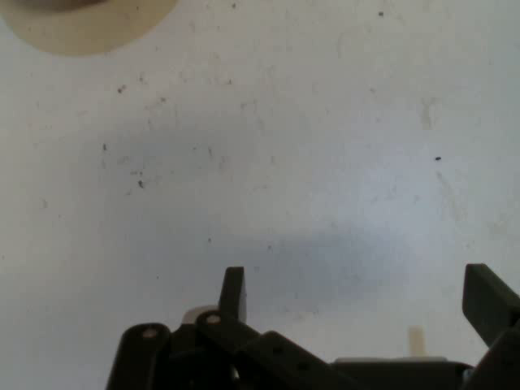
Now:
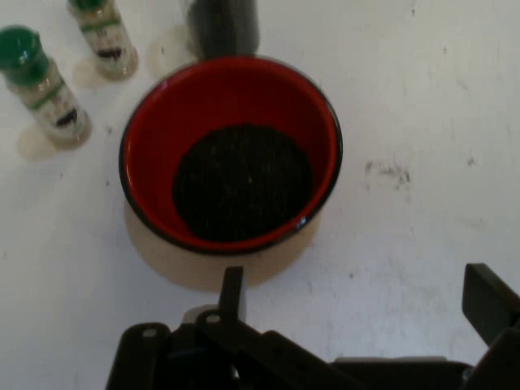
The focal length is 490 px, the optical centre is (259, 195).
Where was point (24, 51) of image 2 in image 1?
out of view
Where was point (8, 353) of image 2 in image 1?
out of view
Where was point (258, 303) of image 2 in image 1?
[145, 48]
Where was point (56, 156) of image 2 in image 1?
out of view
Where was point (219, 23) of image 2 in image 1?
out of view
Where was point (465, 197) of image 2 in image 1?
out of view
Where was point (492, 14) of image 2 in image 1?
out of view
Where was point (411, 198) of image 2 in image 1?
out of view
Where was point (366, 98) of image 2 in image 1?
out of view
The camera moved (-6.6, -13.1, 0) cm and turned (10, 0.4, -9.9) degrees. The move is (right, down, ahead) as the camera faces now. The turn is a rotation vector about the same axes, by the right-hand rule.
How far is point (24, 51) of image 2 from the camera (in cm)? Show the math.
In image 1: out of view, so can't triangulate
Estimated depth: about 33.8 cm
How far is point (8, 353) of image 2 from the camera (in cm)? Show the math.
In image 1: out of view, so can't triangulate
Estimated depth: about 35.6 cm
